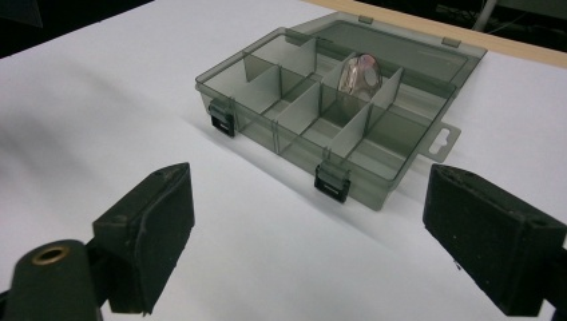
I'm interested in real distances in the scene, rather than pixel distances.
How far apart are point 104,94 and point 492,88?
0.425m

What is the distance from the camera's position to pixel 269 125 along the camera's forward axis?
22.9 cm

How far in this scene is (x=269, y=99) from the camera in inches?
11.44

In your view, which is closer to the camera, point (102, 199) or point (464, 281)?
point (464, 281)

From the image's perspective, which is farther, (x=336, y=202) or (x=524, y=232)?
(x=336, y=202)

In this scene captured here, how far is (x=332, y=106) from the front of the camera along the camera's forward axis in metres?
0.266

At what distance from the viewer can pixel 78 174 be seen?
25.1 cm

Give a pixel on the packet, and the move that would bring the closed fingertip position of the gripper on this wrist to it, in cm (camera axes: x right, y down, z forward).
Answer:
(360, 75), offset (6.2, -8.3, 15.2)

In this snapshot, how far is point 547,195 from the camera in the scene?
8.69 inches

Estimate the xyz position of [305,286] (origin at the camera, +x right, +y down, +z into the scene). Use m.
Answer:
(0.014, 0.080, 0.184)

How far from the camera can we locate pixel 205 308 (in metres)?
0.178

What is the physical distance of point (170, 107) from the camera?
306mm

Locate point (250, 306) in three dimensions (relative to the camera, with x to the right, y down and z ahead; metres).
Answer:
(-0.020, 0.090, 0.177)

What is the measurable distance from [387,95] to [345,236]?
5.41 inches

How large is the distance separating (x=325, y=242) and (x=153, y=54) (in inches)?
13.07

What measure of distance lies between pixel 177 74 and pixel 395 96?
0.248 metres

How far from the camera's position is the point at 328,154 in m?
0.203

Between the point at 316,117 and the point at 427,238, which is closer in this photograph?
the point at 427,238

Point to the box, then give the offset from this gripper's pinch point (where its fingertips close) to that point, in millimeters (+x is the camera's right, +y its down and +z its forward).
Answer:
[301,114], offset (7, -47, 143)
